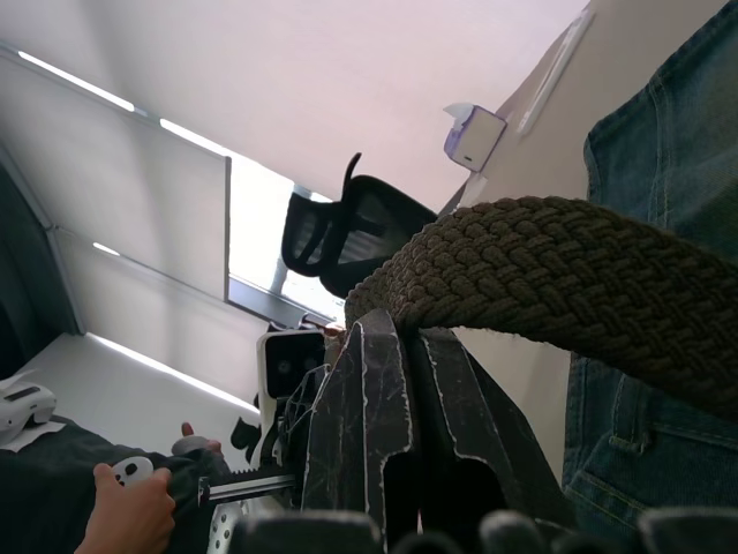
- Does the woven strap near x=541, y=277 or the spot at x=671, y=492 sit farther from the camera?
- The spot at x=671, y=492
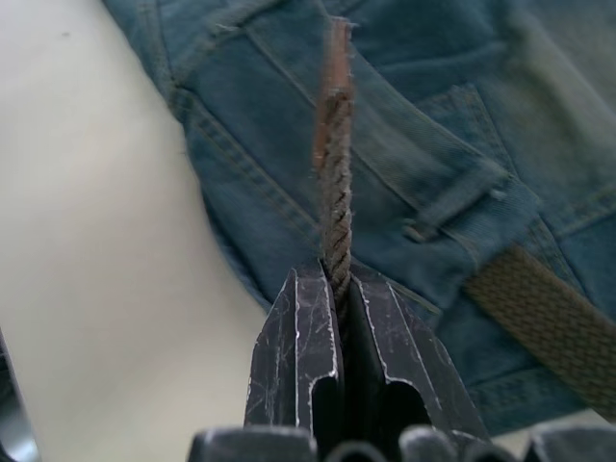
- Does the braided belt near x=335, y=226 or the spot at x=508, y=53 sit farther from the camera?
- The spot at x=508, y=53
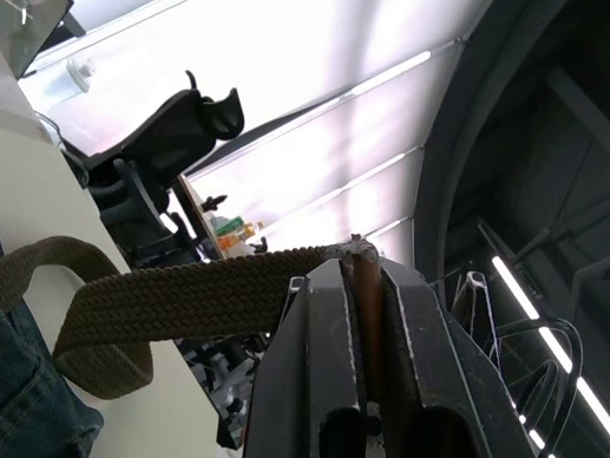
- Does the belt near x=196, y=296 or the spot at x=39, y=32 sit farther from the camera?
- The spot at x=39, y=32
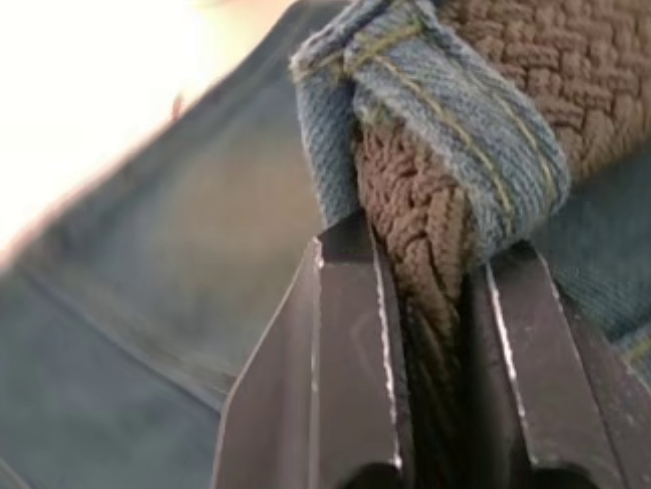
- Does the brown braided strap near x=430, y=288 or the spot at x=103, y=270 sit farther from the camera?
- The spot at x=103, y=270
